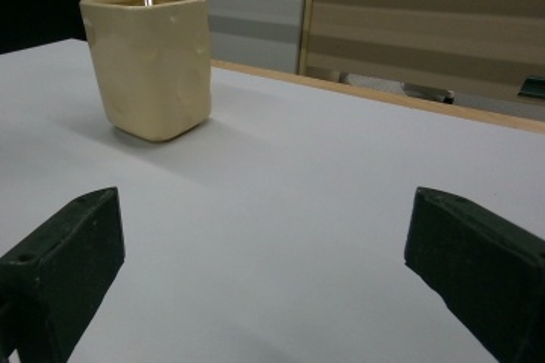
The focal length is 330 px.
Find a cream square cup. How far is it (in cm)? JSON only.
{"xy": [147, 40], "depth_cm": 23.6}
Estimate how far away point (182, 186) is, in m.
0.239
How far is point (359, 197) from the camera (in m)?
0.228
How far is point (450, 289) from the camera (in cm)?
8.2
